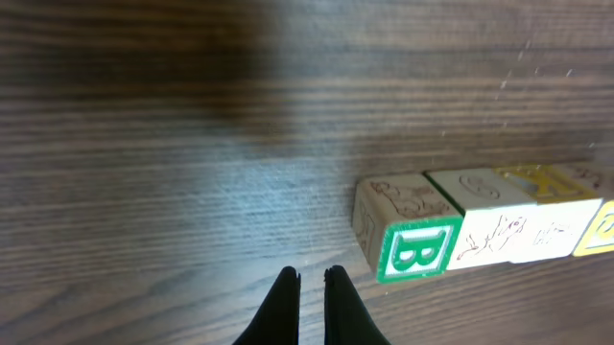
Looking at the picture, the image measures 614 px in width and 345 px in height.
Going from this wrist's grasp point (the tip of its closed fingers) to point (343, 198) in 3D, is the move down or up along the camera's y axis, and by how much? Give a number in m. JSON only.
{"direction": "up", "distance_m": 0.023}

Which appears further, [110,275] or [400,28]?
[110,275]

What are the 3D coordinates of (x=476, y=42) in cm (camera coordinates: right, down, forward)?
(5.9, -4.6, 10.9)

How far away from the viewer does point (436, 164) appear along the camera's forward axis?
0.434 feet

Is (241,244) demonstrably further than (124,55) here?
Yes

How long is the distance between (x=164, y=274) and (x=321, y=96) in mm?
101

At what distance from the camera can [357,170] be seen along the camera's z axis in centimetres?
12.6

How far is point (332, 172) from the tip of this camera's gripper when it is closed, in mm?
46

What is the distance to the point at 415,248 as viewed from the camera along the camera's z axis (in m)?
0.11

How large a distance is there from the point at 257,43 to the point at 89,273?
0.376 ft

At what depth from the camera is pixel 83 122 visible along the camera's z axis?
97 millimetres

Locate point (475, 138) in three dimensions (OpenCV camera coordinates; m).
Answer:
(0.070, -0.015, 0.129)

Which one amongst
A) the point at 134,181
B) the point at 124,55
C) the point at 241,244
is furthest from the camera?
the point at 241,244

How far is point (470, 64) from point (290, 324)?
106 mm

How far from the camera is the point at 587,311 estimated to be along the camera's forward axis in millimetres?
228

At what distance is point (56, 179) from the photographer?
4.13 inches

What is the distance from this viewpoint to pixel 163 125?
10.3 cm

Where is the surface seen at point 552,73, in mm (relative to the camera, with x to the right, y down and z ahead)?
(95, -39, 121)

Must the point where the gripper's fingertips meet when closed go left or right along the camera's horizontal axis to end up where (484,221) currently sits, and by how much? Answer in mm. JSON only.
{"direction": "right", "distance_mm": 64}

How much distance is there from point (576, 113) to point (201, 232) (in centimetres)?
16.7

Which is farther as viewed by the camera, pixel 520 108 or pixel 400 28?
pixel 520 108

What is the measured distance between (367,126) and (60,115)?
0.10 m

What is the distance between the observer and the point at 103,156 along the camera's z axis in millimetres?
104

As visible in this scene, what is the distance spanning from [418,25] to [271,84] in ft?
0.17

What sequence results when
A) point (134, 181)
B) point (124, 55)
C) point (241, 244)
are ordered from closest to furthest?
point (124, 55) → point (134, 181) → point (241, 244)

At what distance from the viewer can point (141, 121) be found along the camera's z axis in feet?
0.33

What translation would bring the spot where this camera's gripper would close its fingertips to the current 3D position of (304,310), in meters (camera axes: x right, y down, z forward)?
(-0.001, 0.038, 0.067)
